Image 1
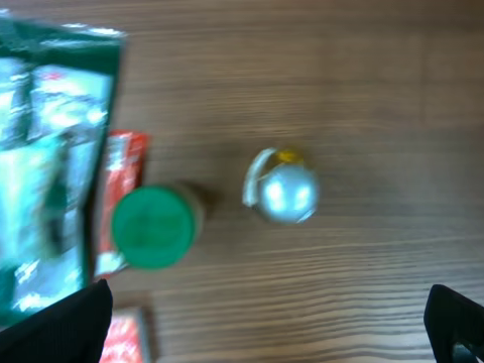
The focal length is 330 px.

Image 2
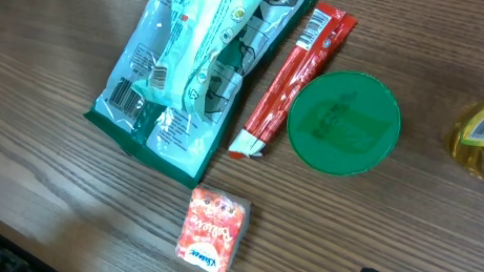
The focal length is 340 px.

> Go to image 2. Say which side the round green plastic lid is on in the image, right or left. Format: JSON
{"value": "right"}
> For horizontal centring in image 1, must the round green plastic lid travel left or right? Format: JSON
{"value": "right"}
